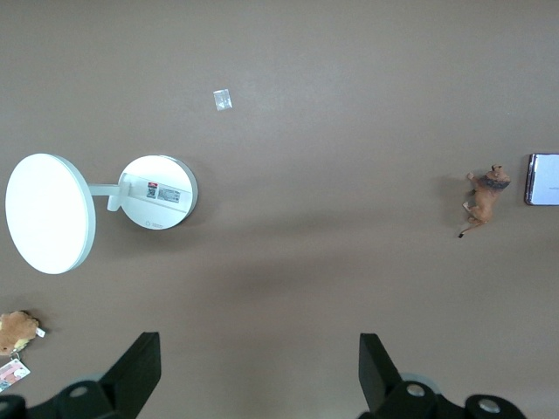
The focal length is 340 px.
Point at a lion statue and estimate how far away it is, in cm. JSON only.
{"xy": [483, 198], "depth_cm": 55.0}
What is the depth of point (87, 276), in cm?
58.2
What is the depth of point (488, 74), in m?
0.541
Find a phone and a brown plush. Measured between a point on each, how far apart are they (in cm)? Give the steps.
Phone: pixel (543, 180), depth ≈ 56.9 cm
Brown plush: pixel (17, 329), depth ≈ 56.1 cm
Difference in the image plane ≈ 92.1 cm
Depth difference = 56.9 - 56.1 = 0.8 cm
Total distance = √(difference in the image plane² + depth difference²) = √(92.1² + 0.8²) = 92.1 cm
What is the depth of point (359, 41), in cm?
52.6
